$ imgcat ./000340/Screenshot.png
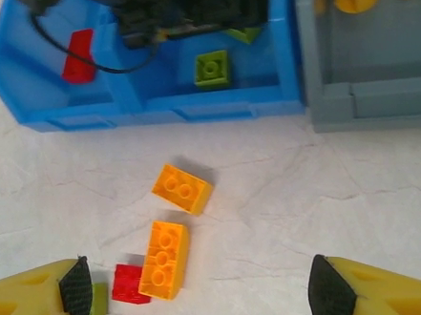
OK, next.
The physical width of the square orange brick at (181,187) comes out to 0.031 m.
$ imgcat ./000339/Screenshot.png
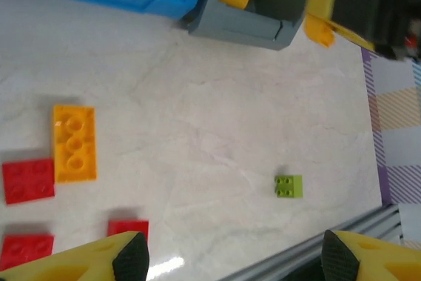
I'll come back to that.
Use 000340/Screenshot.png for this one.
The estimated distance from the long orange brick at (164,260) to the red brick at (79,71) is 0.245 m.
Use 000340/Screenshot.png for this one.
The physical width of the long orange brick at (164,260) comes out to 0.036 m.
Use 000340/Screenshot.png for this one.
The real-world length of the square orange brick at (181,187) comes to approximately 0.051 m.
